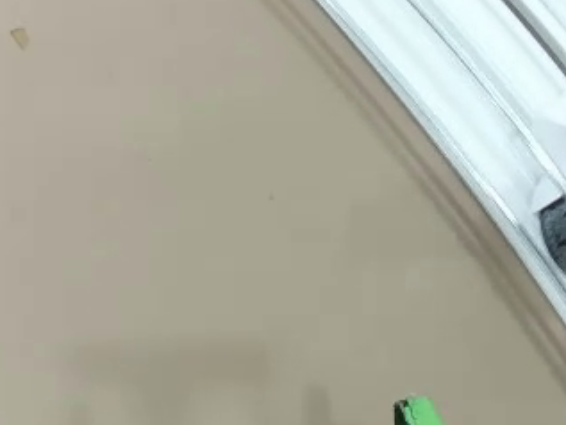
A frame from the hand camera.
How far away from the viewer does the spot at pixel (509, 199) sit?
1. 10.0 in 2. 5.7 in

1. 10.0 in

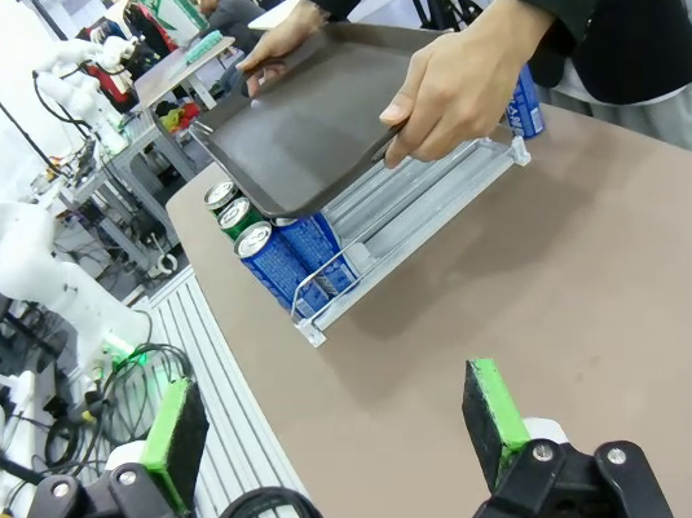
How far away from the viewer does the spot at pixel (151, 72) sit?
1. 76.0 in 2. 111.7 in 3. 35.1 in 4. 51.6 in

2. 111.7 in

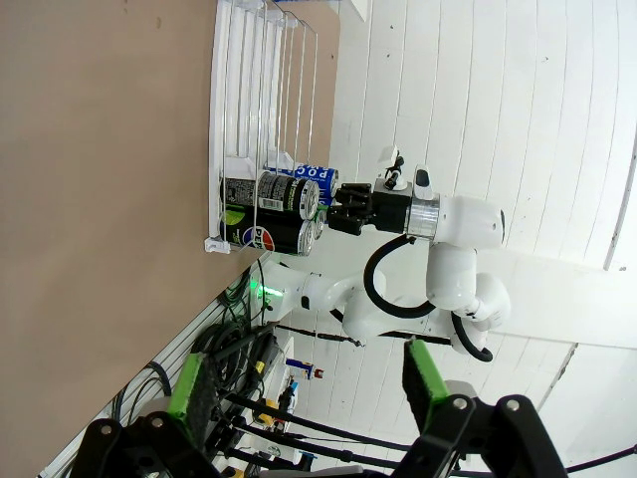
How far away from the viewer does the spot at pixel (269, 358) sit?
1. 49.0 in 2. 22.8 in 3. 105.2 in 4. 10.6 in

1. 49.0 in

